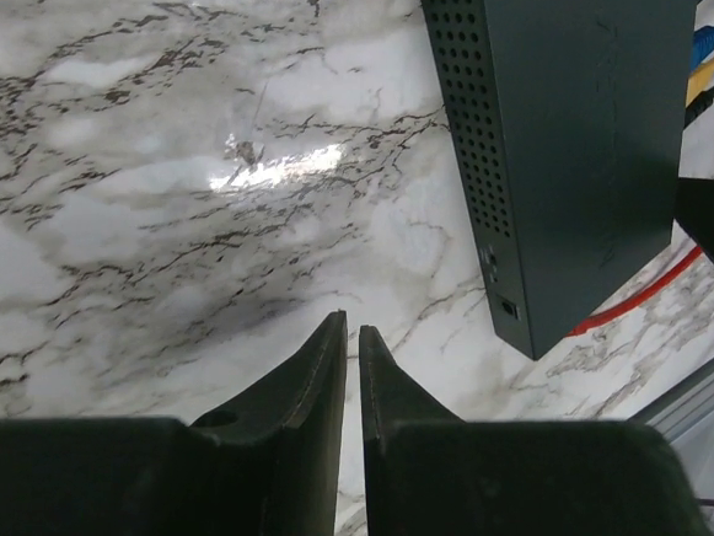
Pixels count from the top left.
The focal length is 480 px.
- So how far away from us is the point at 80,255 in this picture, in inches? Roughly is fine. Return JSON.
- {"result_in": 5}
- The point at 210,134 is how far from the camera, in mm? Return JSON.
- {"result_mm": 125}
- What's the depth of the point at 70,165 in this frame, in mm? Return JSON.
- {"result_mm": 112}
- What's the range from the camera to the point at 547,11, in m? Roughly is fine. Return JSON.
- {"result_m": 0.13}
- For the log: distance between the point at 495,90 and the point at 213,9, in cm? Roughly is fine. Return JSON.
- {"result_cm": 8}
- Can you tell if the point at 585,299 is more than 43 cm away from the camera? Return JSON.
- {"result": false}
